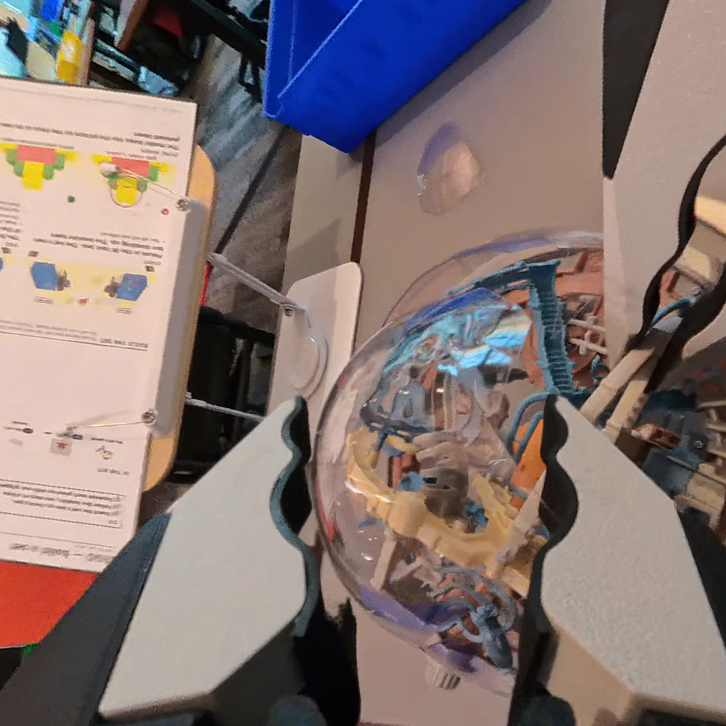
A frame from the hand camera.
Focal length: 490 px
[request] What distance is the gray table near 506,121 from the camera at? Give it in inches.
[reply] 17.3 in
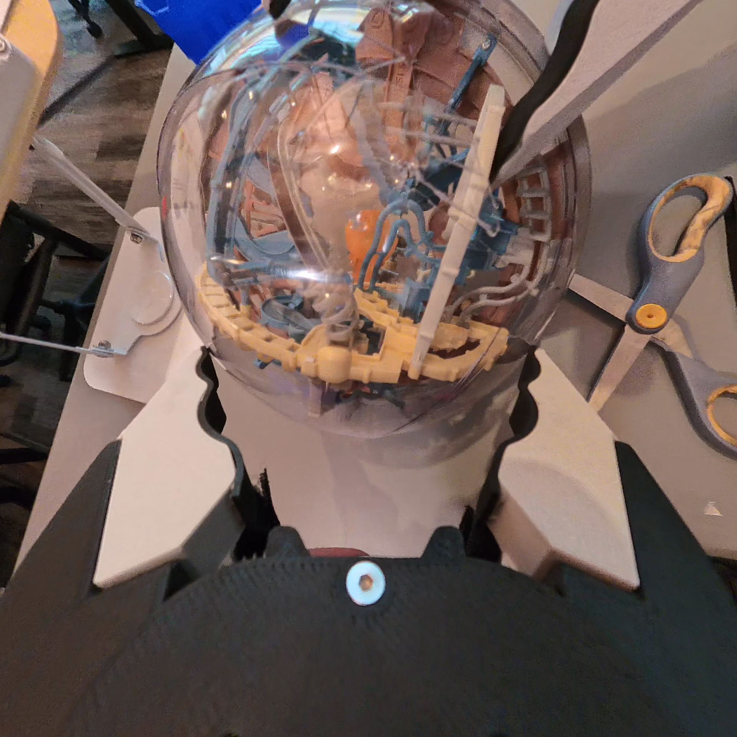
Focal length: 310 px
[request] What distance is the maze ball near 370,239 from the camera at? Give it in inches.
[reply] 3.9 in
